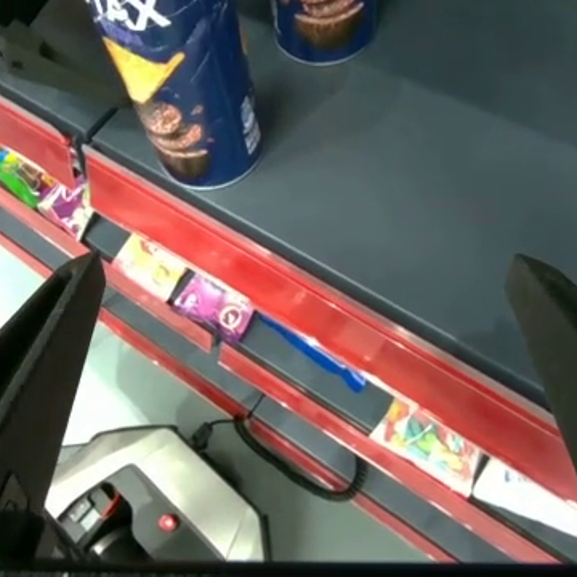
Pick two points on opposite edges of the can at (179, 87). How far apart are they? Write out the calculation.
Physical size ≈ 5.6 cm
Edges: (133, 99), (248, 70)
Size in the image = √((248 − 133)² + (99 − 70)²) = 119 px
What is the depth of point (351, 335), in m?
0.28
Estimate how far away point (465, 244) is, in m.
0.28
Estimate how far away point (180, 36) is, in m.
0.21
